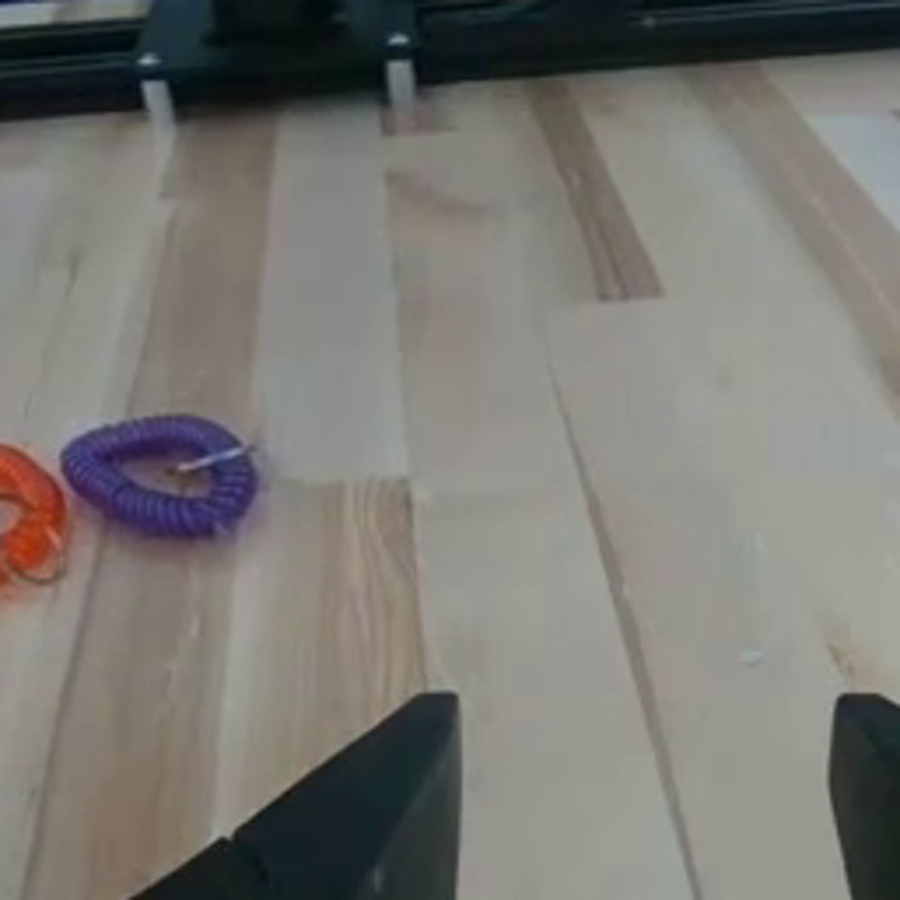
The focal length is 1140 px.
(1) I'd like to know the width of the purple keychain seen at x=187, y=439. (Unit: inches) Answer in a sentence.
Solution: Side to side, the width of the purple keychain seen at x=187, y=439 is about 2.0 inches.
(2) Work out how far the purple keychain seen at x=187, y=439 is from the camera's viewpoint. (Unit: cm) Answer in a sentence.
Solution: The purple keychain seen at x=187, y=439 lies at roughly 30.7 centimeters from the camera.
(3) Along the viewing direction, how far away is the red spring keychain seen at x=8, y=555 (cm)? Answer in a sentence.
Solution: The red spring keychain seen at x=8, y=555 appears at a camera distance of 27.3 centimeters.
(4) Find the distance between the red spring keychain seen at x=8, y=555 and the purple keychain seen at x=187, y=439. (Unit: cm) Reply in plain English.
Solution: Straight-line distance, the red spring keychain seen at x=8, y=555 to the purple keychain seen at x=187, y=439: 5.6 centimeters.
